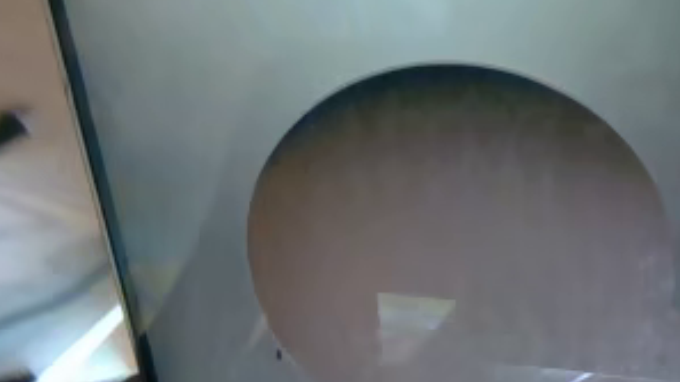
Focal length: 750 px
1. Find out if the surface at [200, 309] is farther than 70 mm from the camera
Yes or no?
yes
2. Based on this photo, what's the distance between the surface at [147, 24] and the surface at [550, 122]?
43 mm
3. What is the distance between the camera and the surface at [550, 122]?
75 mm
